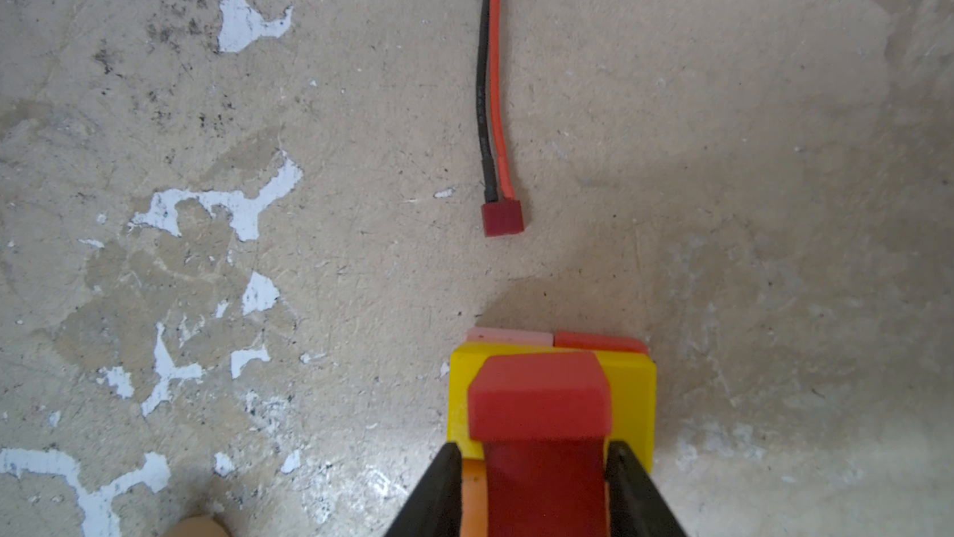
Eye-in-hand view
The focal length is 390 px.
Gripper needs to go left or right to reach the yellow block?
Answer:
Right
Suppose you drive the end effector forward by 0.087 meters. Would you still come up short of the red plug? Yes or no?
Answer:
No
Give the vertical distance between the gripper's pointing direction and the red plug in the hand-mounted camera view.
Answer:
Up: 0.035 meters
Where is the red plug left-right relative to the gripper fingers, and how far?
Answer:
Left: 0.008 meters
